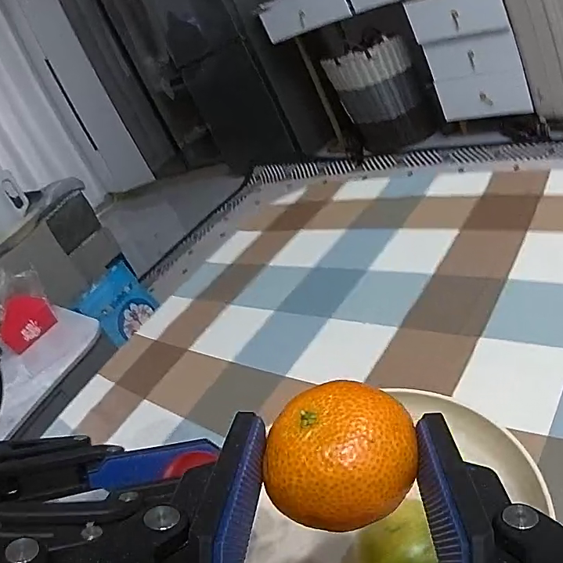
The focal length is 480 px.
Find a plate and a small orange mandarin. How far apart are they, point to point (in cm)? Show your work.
Plate: pixel (527, 473), depth ~ 20.2 cm
Small orange mandarin: pixel (341, 464), depth ~ 10.9 cm
Difference across the image ~ 9.5 cm
Depth difference = 20.2 - 10.9 = 9.3 cm
Total distance = sqrt(difference across the image**2 + depth difference**2) = sqrt(9.5**2 + 9.3**2) = 13.3 cm
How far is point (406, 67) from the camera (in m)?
1.700
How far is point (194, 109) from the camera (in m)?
2.366
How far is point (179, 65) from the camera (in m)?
2.077
